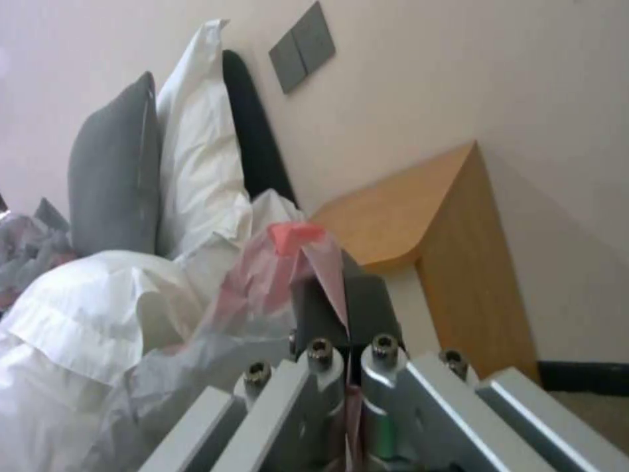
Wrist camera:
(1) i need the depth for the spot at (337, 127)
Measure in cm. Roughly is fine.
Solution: That's 77 cm.
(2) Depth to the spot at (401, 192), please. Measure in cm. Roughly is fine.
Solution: It's 58 cm away.
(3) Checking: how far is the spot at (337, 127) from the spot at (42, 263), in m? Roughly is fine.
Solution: ~0.65 m
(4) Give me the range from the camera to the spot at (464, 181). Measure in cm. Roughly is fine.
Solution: About 52 cm from the camera.
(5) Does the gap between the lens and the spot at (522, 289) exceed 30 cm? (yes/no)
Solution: Yes.
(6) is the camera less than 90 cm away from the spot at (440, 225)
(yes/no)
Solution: Yes.
